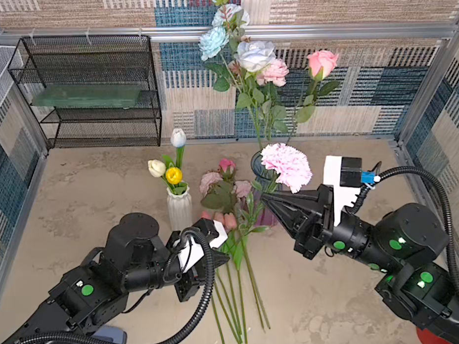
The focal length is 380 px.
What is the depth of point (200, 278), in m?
0.582
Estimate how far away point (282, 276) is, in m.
0.935
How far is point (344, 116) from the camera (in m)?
1.224
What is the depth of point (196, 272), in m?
0.588
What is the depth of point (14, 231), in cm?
108.5
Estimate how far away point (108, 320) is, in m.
0.518
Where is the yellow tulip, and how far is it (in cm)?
(174, 175), 73.7 cm
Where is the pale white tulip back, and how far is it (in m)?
(178, 139), 0.814 m
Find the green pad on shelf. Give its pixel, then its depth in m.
(51, 95), 1.001 m
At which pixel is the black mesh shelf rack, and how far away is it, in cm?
(102, 90), 108.7 cm
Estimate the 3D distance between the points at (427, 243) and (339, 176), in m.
0.127
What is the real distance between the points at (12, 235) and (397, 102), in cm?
122.9
